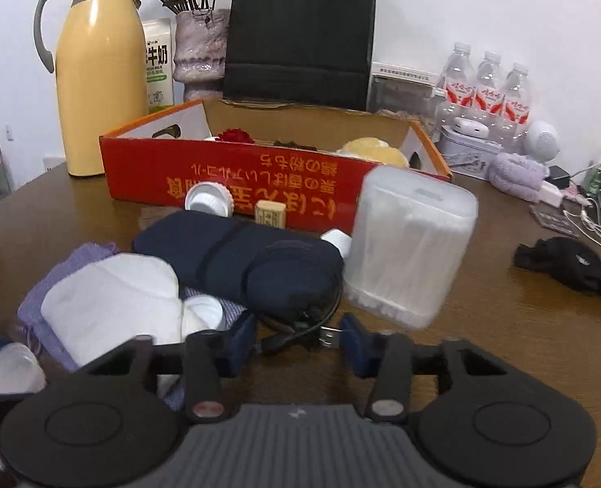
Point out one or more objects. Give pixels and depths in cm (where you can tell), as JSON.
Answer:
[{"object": "black cord", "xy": [300, 332]}, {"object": "small mahjong tile", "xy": [271, 213], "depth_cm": 22.6}, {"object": "open red cardboard box", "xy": [227, 177], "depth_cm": 24.2}]

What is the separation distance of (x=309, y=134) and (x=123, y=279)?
346 mm

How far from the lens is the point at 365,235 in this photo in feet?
0.543

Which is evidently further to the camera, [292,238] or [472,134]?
[472,134]

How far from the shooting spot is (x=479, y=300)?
0.652 feet

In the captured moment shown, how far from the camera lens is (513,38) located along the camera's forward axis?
371mm

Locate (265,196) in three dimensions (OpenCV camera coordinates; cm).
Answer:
(-2.9, -3.9, 24.6)

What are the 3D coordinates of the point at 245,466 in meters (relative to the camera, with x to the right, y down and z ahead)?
(-0.009, 0.037, 0.040)

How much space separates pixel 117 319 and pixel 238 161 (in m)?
0.149

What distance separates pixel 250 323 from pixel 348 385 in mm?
65

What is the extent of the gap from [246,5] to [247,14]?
0.062 feet

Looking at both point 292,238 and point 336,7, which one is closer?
point 292,238

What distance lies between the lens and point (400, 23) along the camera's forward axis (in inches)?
17.24

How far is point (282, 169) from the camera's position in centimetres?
22.8

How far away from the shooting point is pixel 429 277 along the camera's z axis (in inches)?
6.07

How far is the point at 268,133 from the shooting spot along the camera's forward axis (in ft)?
1.439

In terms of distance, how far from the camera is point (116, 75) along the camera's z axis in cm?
28.8

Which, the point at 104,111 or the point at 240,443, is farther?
the point at 104,111
